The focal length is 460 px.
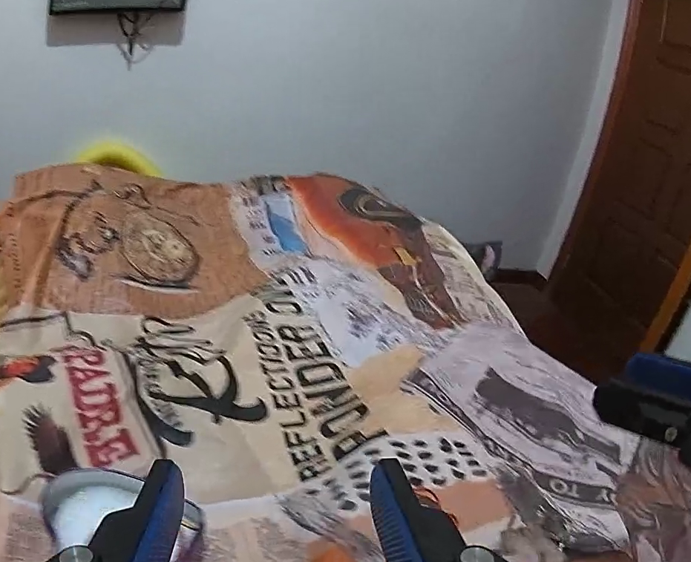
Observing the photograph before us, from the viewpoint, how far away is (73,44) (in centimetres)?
106.1

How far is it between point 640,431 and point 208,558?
246 mm

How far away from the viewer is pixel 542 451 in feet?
1.175

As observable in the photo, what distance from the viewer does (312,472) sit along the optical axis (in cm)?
30.0

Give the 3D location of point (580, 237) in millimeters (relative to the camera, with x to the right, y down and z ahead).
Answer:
(1187, -259, 2090)

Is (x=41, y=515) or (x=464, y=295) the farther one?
(x=464, y=295)

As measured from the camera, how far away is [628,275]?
181.3 cm

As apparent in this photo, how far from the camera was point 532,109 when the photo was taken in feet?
6.046

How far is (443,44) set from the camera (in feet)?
5.059

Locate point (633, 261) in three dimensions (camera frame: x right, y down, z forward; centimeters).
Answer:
(131.9, -14.3, 178.8)

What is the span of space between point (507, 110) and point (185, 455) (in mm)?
1919

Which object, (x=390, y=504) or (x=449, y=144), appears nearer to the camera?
(x=390, y=504)

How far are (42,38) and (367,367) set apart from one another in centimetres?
135.5

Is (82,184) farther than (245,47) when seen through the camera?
No

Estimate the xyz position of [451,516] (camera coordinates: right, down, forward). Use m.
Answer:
(0.071, 0.143, 0.254)

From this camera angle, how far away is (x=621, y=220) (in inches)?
72.80

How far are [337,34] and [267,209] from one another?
89.1cm

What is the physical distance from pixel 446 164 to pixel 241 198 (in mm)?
1189

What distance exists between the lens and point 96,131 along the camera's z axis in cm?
122.9

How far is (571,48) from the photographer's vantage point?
1.747 m

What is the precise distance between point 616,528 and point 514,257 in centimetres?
216.5

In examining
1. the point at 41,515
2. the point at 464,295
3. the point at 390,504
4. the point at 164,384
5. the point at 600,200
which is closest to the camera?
the point at 390,504

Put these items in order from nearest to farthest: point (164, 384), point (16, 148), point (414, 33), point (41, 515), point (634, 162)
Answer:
point (41, 515), point (164, 384), point (16, 148), point (414, 33), point (634, 162)
